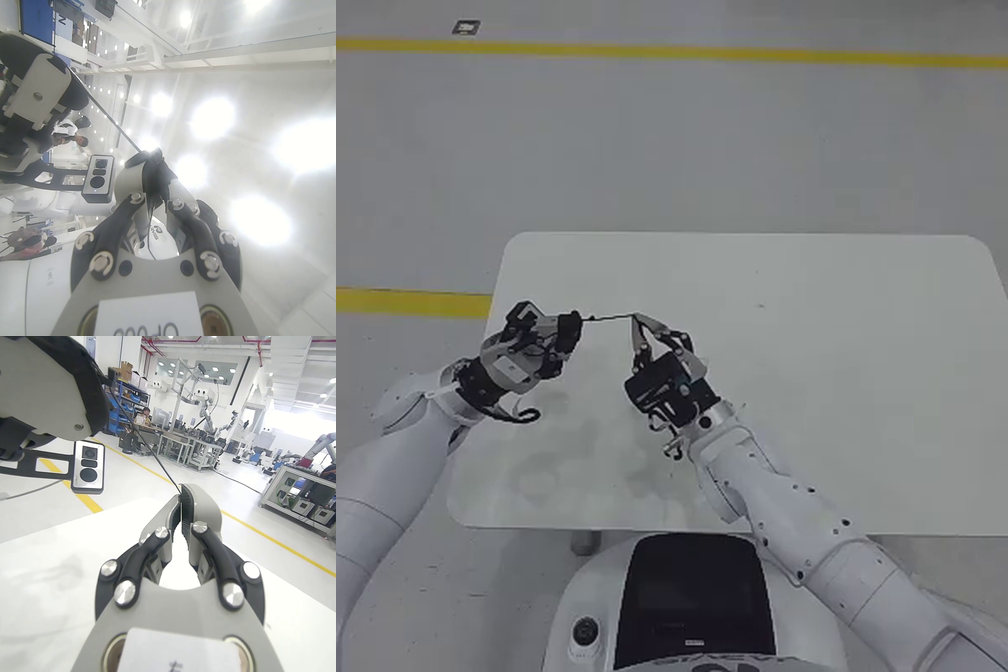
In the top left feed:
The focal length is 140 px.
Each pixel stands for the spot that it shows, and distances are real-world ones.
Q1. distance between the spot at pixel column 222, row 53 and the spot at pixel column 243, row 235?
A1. 9.1 ft

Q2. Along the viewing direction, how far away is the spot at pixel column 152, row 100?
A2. 13.7 ft

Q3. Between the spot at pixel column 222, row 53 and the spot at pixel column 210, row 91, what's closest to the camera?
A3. the spot at pixel column 222, row 53

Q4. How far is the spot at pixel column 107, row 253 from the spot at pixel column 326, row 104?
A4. 8.7 ft

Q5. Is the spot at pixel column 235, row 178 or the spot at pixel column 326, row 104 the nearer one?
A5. the spot at pixel column 326, row 104

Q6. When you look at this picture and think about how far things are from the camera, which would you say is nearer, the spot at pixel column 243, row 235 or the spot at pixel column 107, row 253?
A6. the spot at pixel column 107, row 253

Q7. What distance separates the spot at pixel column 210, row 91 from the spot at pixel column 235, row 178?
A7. 5.7 ft

